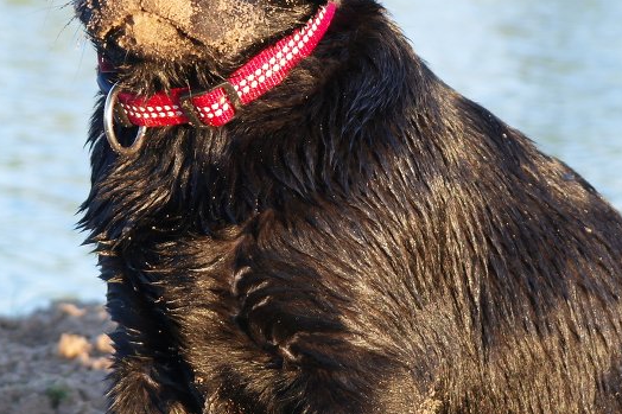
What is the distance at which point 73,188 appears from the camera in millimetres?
8514

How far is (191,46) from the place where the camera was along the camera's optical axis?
3.30 meters

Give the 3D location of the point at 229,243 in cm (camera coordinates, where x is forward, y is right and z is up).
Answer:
(322, -17, -8)

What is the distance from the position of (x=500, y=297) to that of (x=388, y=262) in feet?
1.23

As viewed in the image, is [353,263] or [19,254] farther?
[19,254]

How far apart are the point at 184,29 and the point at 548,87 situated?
835 cm

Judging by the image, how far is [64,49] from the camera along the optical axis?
1199cm

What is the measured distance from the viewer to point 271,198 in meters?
3.24

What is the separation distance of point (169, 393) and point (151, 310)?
23 cm

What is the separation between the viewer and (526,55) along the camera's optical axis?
1238 centimetres

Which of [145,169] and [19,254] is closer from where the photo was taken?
[145,169]

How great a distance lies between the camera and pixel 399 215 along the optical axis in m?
3.34

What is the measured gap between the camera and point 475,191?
353 centimetres

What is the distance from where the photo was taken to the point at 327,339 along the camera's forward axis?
3.17 meters

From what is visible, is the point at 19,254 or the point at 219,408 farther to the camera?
the point at 19,254

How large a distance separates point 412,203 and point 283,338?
44cm

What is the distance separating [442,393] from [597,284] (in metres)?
0.50

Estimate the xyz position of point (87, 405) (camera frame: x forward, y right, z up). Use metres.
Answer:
(4.88, -0.73, -0.64)

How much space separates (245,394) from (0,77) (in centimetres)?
794

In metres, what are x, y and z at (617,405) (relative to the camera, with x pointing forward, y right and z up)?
(3.61, 0.73, -0.47)

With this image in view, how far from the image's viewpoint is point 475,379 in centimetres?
348
